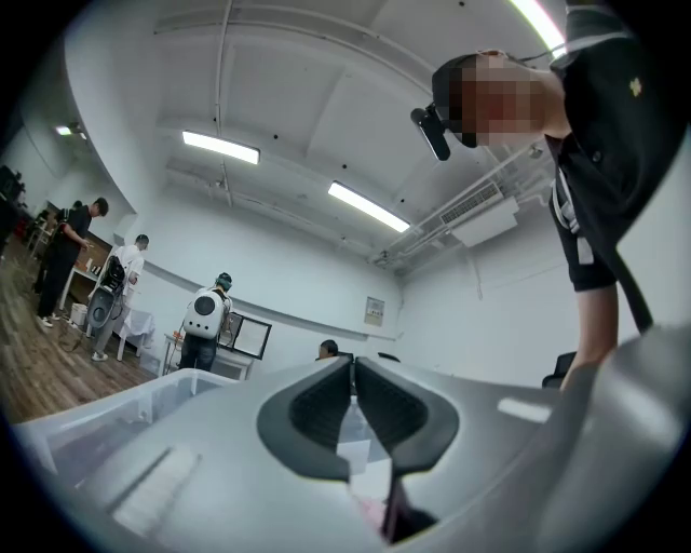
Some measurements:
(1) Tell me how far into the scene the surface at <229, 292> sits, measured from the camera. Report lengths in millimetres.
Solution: Approx. 2215mm
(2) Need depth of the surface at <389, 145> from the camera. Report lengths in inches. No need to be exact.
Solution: Approx. 66in
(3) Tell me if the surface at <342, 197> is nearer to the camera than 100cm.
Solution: No
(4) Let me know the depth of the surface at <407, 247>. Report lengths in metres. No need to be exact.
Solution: Approx. 3.08m
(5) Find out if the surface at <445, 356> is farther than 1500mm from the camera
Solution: Yes
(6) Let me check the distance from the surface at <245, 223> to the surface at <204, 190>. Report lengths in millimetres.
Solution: Approx. 1159mm
